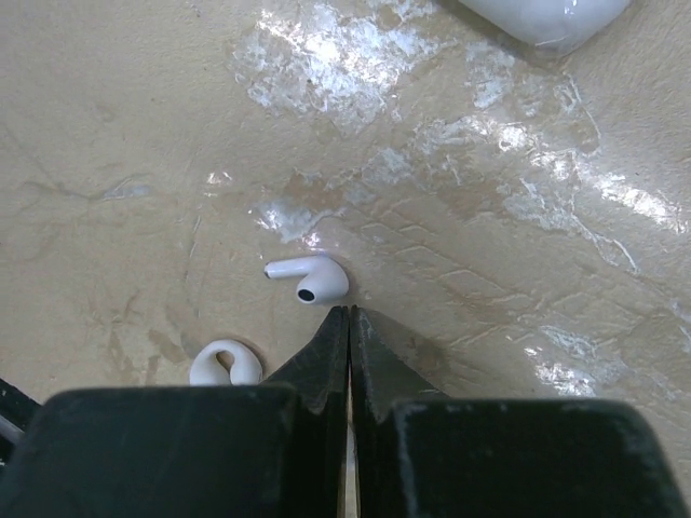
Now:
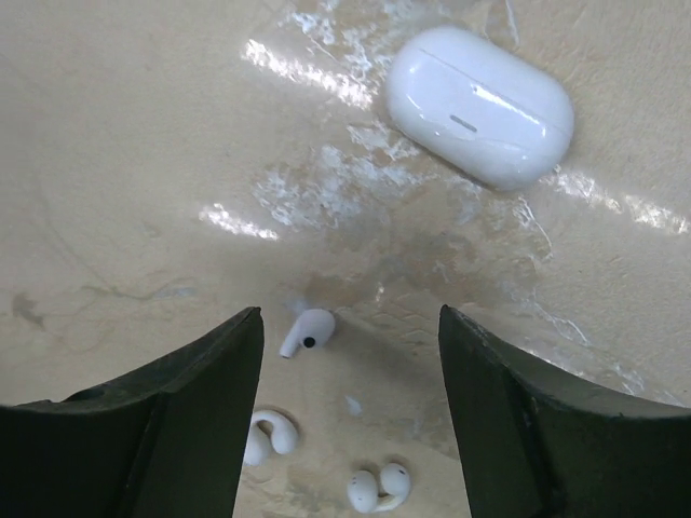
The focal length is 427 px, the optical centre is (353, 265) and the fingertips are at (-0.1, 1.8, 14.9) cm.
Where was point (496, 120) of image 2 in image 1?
out of view
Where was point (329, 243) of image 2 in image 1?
[316, 130]
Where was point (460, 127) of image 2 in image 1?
out of view
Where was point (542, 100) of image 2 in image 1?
out of view
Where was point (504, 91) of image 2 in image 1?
out of view
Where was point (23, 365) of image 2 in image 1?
out of view
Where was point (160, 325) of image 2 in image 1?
[111, 231]
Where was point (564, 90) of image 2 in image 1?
out of view
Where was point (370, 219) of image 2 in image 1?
[368, 100]
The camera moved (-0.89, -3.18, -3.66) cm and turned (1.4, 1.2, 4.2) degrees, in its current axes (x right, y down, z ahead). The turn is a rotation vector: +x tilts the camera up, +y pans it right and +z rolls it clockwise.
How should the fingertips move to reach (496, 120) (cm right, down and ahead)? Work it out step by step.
In image 1: out of view, so can't triangulate
Depth by eye ≈ 13.7 cm
Right of the camera = (x - centre x) * depth / focal length = (496 - 353) * 13.7 / 427 = 4.6 cm
Down from the camera = (y - centre y) * depth / focal length = (120 - 265) * 13.7 / 427 = -4.7 cm
Offset = (right, down, depth) - fingertips = (4.6, -4.7, 13.7) - (-0.1, 1.8, 14.9) = (4.7, -6.5, -1.2) cm
Is that point where the fingertips would close? no
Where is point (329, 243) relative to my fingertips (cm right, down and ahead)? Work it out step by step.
In image 1: (316, 130)
Lens distortion: small
Corrected for the turn = (316, 130) rotated by (-1.4, -1.2, -4.2) degrees = (298, 144)
Shift in y = 144 - 243 = -99 px
Pixels from centre = 144 - 265 = -121 px
Depth = (focal length * move down - pixels from centre * move ahead) / shift = (427 * (-3.18) - (-121) * (-3.66)) / (-99) = (-1357.86 - 442.86) / (-99) = -1800.72 / (-99) = 18.2 cm
Right of the camera = (x - centre x) * depth / focal length = (329 - 353) * 18.2 / 427 = -1.0 cm
Down from the camera = (y - centre y) * depth / focal length = (243 - 265) * 18.2 / 427 = -0.9 cm
Offset = (right, down, depth) - fingertips = (-1.0, -0.9, 18.2) - (-0.1, 1.8, 14.9) = (-0.9, -2.7, 3.3) cm
Is that point where the fingertips would close? no
